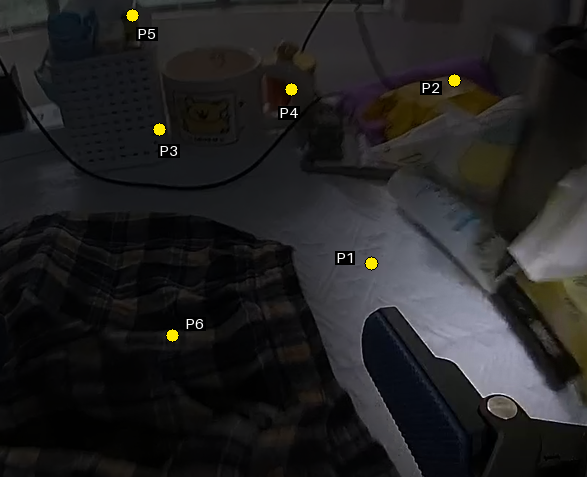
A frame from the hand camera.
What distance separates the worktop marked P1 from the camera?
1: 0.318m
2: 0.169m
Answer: 1
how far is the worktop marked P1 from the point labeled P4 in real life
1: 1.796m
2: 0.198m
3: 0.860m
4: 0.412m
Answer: 2
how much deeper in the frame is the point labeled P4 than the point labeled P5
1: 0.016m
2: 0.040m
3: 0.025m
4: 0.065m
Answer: 4
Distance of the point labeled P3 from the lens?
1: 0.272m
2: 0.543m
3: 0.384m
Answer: 3
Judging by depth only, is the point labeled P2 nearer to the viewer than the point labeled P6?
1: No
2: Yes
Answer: 1
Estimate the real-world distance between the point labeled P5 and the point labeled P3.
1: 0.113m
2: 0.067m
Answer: 1
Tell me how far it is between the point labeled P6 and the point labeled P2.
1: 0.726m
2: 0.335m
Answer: 2
